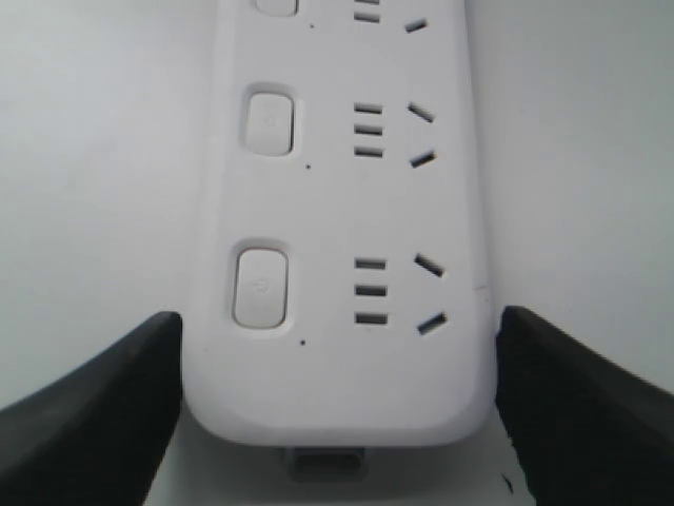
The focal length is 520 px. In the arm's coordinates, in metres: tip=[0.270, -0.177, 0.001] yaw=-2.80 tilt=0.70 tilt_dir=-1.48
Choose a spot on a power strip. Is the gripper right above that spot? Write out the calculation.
Power strip: pixel (349, 210)
Where the gripper would land: (342, 367)
Error right in the picture ≈ 0.000 m
Error up in the picture ≈ 0.037 m
Picture right, in the arm's axes = (cos(yaw), sin(yaw)) = (cos(-2.80), sin(-2.80)) = (-0.942, -0.335)
Picture up, in the arm's axes = (-sin(yaw), cos(yaw)) = (0.335, -0.942)
Move = error right · picture right + error up · picture up = 0.000 · (-0.942, -0.335) + 0.037 · (0.335, -0.942) = (0.012, -0.035) m
New position = tip + move = (0.270, -0.177) + (0.012, -0.035) = (0.282, -0.212) m
Length of the move = √(0.012² + (-0.035)²) = 0.037 m
Lined up (within 0.02 m)? 0.037 ≥ 0.02, so no
